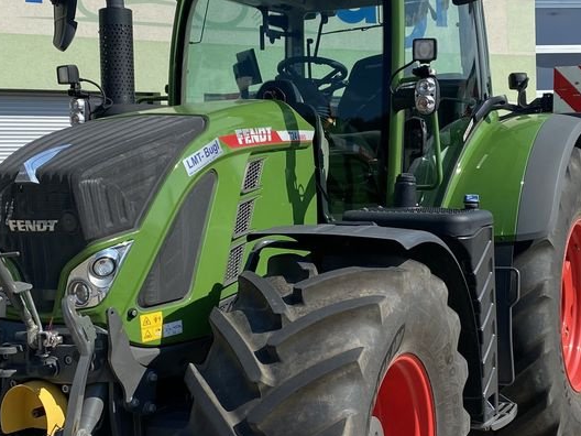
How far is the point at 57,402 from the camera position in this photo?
10.6ft

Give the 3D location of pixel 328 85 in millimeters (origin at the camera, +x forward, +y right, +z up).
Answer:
(4473, 160, 561)

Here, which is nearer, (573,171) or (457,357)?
(457,357)

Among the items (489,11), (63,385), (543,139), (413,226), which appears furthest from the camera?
(489,11)

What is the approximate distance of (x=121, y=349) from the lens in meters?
3.18

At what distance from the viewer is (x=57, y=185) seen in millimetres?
3342

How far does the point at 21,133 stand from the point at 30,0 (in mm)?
1009

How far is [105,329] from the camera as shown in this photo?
3224mm

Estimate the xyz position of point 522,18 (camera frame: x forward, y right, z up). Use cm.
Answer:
(1065, 233, 201)

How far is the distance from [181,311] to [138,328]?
19 centimetres

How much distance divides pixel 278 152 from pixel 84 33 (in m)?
4.71

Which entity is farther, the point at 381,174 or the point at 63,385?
the point at 381,174

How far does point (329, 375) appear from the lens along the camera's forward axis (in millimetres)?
2842

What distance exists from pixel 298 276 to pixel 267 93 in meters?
1.38

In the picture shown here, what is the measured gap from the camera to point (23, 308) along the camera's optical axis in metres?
3.19

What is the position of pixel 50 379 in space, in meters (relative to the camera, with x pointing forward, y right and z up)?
(3.22, -0.74, -0.49)

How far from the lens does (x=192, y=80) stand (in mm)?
4792

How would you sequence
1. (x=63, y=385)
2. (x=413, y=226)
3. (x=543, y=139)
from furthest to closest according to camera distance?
(x=543, y=139) > (x=413, y=226) > (x=63, y=385)

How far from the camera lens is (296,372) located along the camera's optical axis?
111 inches

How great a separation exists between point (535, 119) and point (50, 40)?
4129 millimetres

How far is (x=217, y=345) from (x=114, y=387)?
43 centimetres

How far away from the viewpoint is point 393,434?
11.5ft
